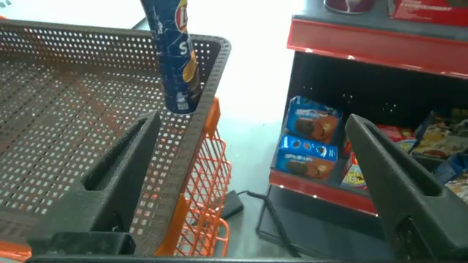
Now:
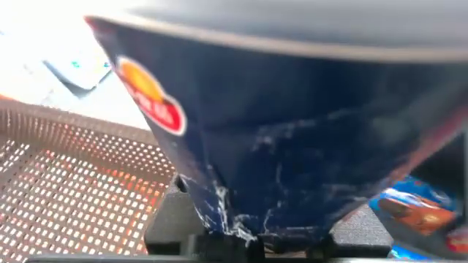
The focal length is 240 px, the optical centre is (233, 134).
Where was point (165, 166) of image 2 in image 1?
[126, 54]
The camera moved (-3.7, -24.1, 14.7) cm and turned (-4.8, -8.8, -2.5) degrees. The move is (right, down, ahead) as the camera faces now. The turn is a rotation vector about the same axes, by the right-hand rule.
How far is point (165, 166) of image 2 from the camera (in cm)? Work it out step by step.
Match in image 1: (126, 54)
Lens distortion: small
Without the rotation = (126, 54) rotated by (4.8, 8.8, 2.5) degrees = (169, 32)
Shift in y = 32 − 166 = -134 px
Pixels from centre = 32 − 134 = -102 px
Depth = (focal length × move down − pixels from centre × move ahead) ÷ shift = (240 × (-24.1) − (-102) × 14.7) ÷ (-134) = (-5784 − (-1499.4)) ÷ (-134) = -4284.6 ÷ (-134) = 32.0 cm
